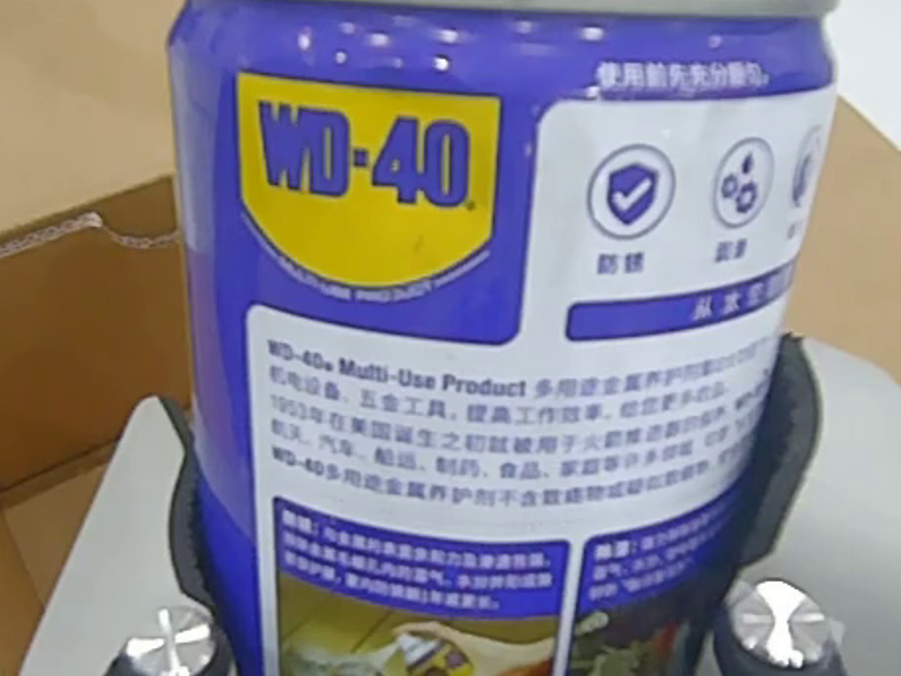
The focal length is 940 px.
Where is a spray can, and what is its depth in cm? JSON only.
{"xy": [501, 67], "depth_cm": 6.7}
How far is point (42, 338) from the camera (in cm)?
36.3
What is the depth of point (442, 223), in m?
0.072
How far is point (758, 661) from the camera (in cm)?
8.0
